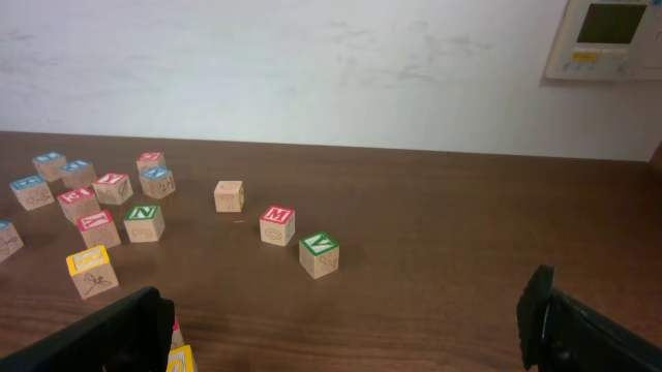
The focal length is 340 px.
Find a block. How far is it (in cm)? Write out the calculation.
Position in the image: (276, 220)
Endpoints: (277, 207), (277, 244)
Span in pixels = 244 − 207 = 37 px
True span ≈ 4.2 cm
Depth = focal length × true span ÷ span in pixels = 340 × 4.2 ÷ 37 = 38.6 cm
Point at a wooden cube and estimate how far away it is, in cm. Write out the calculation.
Position in the image: (90, 268)
Endpoints: (84, 251), (100, 293)
Span in pixels = √((100 − 84)² + (293 − 251)²) = 45 px
True span ≈ 4.2 cm
Depth = focal length × true span ÷ span in pixels = 340 × 4.2 ÷ 45 = 31.7 cm
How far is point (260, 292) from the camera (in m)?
0.319
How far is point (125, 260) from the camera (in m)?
0.350
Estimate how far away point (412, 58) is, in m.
0.551
